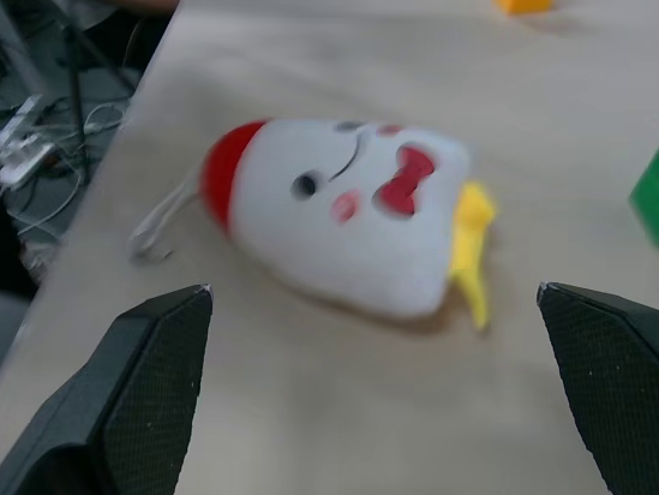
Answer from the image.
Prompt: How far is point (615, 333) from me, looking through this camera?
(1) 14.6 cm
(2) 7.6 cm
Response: 2

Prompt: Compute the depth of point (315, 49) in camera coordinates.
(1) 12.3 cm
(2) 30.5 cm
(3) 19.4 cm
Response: 2

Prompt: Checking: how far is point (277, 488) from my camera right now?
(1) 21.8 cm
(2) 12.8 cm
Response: 2

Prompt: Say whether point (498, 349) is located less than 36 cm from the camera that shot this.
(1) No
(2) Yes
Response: 2

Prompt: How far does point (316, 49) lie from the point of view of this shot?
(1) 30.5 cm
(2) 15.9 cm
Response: 1

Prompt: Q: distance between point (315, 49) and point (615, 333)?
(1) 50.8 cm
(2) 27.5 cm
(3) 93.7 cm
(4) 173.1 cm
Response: 2

